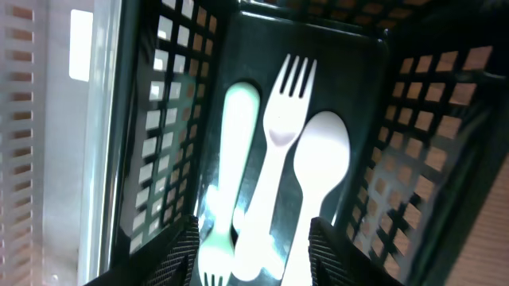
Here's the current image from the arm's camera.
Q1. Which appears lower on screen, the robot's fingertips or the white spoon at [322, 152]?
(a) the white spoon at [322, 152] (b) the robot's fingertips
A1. (b)

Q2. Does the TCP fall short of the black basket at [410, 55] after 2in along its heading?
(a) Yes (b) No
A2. (a)

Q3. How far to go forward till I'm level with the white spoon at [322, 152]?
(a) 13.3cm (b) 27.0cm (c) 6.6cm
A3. (c)

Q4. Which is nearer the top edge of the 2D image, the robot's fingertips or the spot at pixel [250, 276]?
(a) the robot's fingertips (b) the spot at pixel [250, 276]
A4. (a)

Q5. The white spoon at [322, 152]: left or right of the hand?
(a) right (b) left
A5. (a)

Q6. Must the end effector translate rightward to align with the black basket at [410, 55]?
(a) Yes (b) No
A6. (a)

